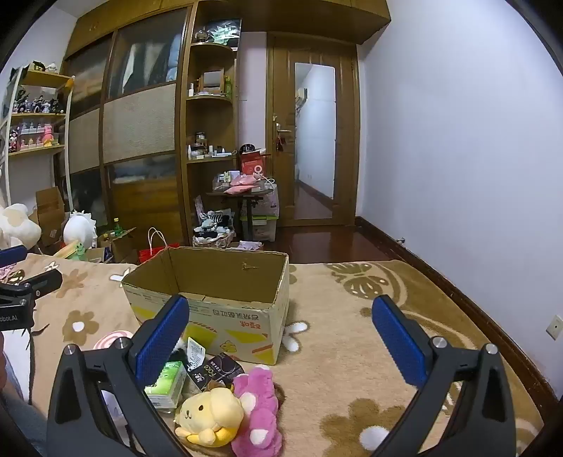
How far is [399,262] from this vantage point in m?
0.578

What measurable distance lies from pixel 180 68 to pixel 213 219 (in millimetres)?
1095

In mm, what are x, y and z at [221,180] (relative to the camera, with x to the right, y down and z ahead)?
(-385, -348, 1357)

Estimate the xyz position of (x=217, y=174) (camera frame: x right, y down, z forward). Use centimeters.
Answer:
(-43.0, -40.1, 140.2)

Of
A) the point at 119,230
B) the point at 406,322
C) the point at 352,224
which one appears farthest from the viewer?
the point at 352,224

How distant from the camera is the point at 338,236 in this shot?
6.422 ft

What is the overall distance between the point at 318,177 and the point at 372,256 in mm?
919

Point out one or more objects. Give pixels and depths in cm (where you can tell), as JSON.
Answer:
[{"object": "yellow dog plush", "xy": [207, 414]}, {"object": "wall", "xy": [457, 158], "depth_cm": 84.5}, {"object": "green tissue pack", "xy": [167, 385], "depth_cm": 18.0}, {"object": "black packet", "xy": [218, 372], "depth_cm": 22.4}, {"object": "pink plush", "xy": [258, 411], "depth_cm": 15.8}]

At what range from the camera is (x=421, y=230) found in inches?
49.11

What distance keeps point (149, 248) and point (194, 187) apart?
59.9 centimetres

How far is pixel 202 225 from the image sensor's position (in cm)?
136.5

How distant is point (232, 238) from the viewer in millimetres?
1490

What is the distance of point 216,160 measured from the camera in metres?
1.344

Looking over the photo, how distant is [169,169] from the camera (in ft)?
4.375

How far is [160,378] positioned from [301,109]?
211.0 cm

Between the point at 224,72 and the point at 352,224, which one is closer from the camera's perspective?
the point at 224,72

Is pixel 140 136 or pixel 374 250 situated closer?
pixel 140 136

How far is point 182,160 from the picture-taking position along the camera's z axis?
1.237 metres
